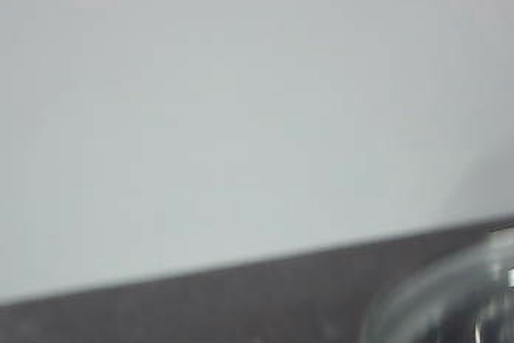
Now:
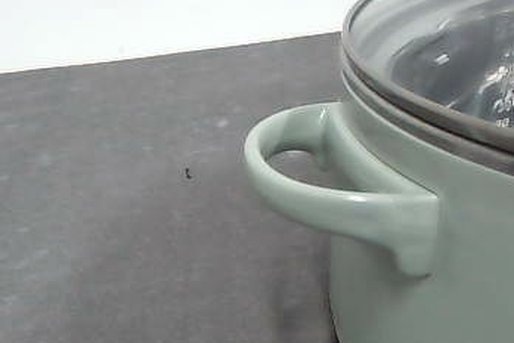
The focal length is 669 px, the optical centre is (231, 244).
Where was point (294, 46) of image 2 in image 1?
[319, 259]
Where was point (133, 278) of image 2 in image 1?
out of view
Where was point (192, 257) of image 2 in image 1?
out of view
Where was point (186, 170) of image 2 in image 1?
out of view
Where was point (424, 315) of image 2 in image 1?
out of view
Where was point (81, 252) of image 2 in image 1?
out of view
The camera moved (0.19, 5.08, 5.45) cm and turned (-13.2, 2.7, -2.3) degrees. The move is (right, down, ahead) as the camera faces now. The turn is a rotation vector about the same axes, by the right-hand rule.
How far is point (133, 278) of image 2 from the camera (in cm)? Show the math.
Match in image 1: out of view, so can't triangulate
Depth by eye ≈ 37.9 cm
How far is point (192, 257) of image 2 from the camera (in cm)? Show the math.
Match in image 1: out of view, so can't triangulate
Depth by eye ≈ 39.0 cm
